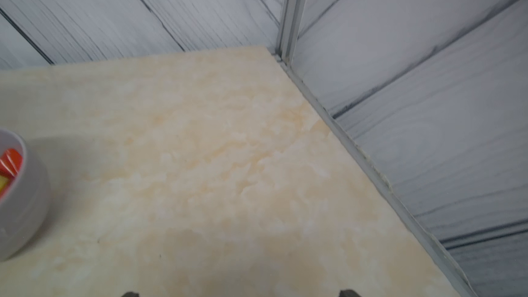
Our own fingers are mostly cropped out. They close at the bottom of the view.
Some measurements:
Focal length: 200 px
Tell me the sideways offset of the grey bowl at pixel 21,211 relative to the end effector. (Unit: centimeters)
Left by 15.3 cm
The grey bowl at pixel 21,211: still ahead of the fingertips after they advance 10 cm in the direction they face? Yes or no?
No
